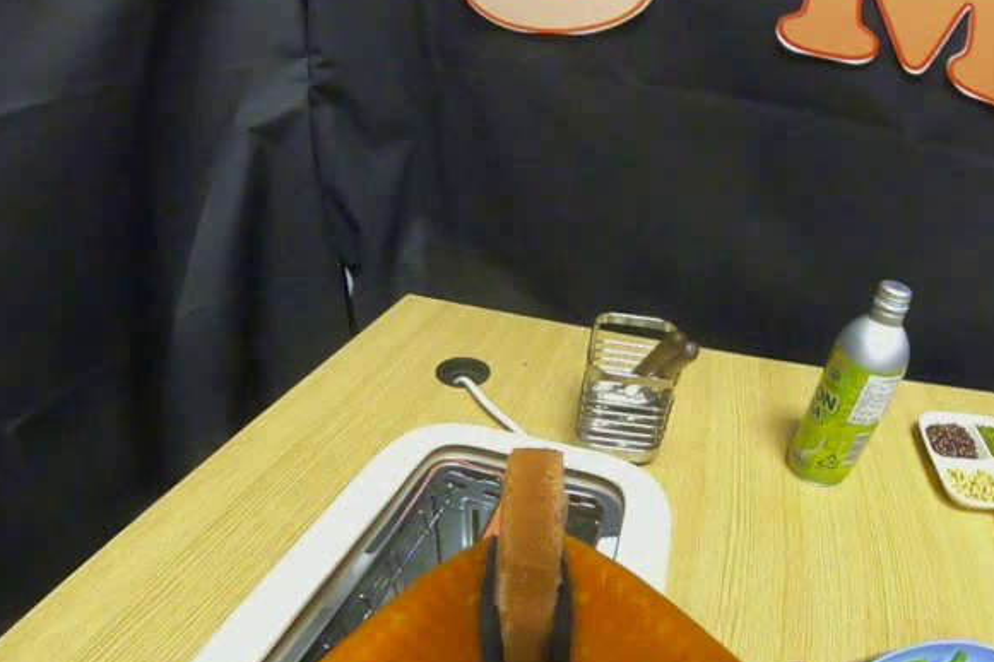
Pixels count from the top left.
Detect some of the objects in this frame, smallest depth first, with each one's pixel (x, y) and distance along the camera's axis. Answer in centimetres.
1. green spray bottle: [863, 370], 35.8 cm
2. metal wire basket: [621, 413], 42.7 cm

